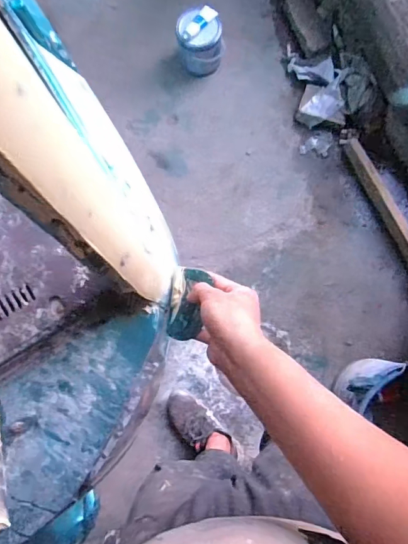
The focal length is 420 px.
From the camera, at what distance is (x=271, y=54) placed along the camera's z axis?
159.8cm

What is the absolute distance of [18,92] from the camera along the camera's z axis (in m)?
0.217

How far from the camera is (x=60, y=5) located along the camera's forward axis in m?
1.709

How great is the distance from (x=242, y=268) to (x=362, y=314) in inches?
17.26

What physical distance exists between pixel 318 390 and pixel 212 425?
0.981m

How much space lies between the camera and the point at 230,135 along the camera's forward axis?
5.152 ft

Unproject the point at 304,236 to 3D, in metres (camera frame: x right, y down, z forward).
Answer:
(0.356, -0.126, 1.505)

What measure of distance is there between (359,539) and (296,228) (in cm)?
123.5

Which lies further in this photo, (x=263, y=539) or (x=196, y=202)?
(x=196, y=202)

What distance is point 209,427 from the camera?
131.8 cm

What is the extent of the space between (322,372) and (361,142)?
2.647 feet

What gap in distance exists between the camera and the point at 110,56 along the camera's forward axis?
1.776 meters

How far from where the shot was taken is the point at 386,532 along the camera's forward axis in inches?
13.25

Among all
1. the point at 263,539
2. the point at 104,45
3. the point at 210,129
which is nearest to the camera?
the point at 263,539

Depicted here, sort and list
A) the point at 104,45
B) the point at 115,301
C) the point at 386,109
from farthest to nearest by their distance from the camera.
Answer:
the point at 104,45
the point at 386,109
the point at 115,301

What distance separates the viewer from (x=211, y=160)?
1560 millimetres

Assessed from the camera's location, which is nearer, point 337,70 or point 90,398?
point 90,398

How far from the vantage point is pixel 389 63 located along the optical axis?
1349 millimetres

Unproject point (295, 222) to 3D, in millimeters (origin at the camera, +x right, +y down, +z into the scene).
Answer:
(326, -175, 1508)

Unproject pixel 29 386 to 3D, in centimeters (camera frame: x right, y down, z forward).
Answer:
(-19.5, 12.7, 47.4)

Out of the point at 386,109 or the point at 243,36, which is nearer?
the point at 386,109

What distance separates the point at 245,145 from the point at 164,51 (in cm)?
58.5

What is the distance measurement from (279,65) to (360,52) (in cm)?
29.6
